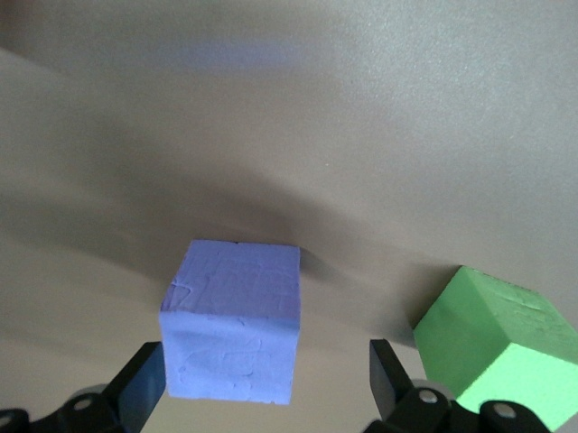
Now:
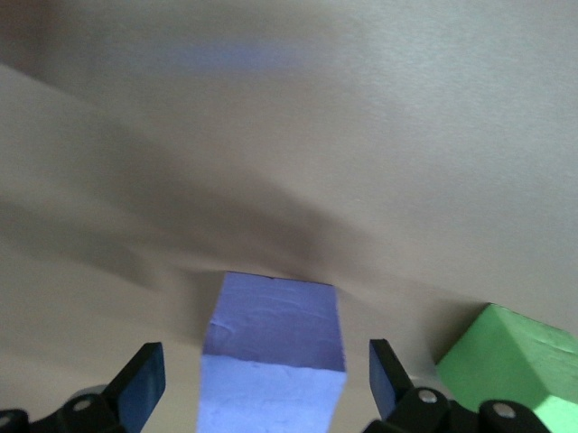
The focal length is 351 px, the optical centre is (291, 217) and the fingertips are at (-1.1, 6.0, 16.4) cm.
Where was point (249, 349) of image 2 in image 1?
[206, 304]
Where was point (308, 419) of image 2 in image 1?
[271, 370]
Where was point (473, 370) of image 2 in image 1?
[445, 329]
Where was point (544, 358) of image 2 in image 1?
[509, 313]
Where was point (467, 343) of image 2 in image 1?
[440, 305]
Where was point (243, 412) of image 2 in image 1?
[208, 367]
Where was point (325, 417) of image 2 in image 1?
[287, 366]
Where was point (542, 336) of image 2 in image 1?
[510, 295]
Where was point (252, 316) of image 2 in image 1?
[213, 276]
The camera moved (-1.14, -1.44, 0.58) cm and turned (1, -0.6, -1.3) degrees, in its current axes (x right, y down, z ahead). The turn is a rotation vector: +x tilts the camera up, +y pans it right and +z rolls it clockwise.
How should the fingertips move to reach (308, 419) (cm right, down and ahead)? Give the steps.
In image 1: (271, 370)
Lens distortion: small
Without the rotation = (271, 370) rotated by (-1, 0.6, 1.3) degrees = (271, 377)
Shift in y = 377 − 419 = -42 px
Pixels from centre = 377 − 217 = 160 px
Depth = (focal length × move down − pixels from centre × move ahead) ÷ shift = (351 × (-1.44) − 160 × 0.58) ÷ (-42) = (-505.44 − 92.8) ÷ (-42) = -598.24 ÷ (-42) = 14.2 cm
Right of the camera = (x − centre x) × depth ÷ focal length = (308 − 291) × 14.2 ÷ 351 = 0.7 cm
Down from the camera = (y − centre y) × depth ÷ focal length = (419 − 217) × 14.2 ÷ 351 = 8.2 cm
From the fingertips = (right, down, depth) − fingertips = (0.7, 8.2, 14.2) − (-1.1, 6.0, 16.4) = (1.8, 2.2, -2.2) cm
Would the fingertips close on that exact spot? no
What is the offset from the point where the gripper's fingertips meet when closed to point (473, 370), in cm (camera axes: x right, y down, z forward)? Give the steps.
In image 1: (445, 329)
Lens distortion: small
Without the rotation = (445, 329) rotated by (-1, 0.6, 1.3) degrees = (448, 340)
Shift in y = 340 − 370 = -30 px
Pixels from centre = 340 − 217 = 123 px
Depth = (focal length × move down − pixels from centre × move ahead) ÷ shift = (351 × (-1.44) − 123 × 0.58) ÷ (-30) = (-505.44 − 71.34) ÷ (-30) = -576.78 ÷ (-30) = 19.2 cm
Right of the camera ≈ 10.1 cm
Down from the camera ≈ 8.5 cm
From the fingertips = (right, down, depth) − fingertips = (10.1, 8.5, 19.2) − (-1.1, 6.0, 16.4) = (11.2, 2.5, 2.8) cm
Would the fingertips close on that exact spot? no
